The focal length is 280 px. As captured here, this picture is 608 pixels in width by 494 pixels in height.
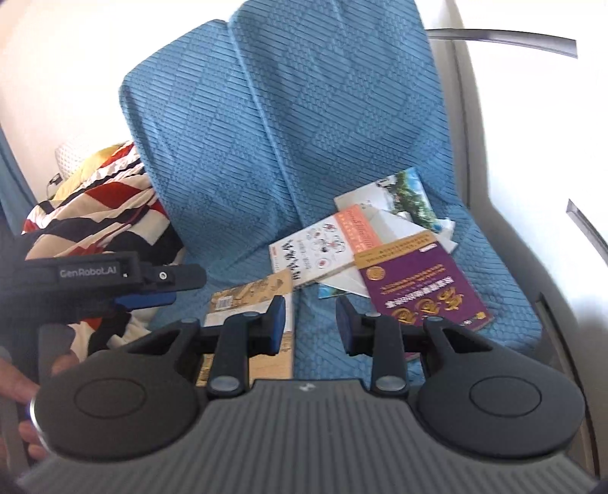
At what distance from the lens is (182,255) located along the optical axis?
704 mm

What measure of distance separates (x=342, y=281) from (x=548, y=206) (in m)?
0.379

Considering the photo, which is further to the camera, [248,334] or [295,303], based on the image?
[295,303]

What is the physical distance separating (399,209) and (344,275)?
0.606 ft

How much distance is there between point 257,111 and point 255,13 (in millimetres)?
201

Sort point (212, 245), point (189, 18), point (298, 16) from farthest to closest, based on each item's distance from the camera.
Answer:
point (189, 18) > point (212, 245) > point (298, 16)

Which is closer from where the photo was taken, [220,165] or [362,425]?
[362,425]

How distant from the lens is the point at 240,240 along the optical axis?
2.145ft

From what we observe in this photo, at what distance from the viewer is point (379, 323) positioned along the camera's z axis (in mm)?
88

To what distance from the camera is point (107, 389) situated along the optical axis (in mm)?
46

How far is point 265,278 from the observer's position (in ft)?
1.651

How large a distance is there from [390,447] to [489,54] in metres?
0.558

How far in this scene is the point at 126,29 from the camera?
103.3 centimetres

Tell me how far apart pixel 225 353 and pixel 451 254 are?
0.428 metres

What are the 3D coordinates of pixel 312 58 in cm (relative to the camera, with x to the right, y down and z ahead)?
(0.5, -32.2, 43.5)

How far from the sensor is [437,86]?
430 mm

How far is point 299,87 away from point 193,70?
0.769 ft

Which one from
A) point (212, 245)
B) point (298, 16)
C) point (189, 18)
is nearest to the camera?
point (298, 16)

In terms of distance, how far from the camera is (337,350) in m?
0.351

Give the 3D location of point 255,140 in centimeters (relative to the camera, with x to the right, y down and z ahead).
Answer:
(-11.0, -19.7, 54.2)

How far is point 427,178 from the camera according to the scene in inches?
21.31

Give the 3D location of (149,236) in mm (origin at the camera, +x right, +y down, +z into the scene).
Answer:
(-417, -2, 649)

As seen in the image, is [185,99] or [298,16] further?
[185,99]
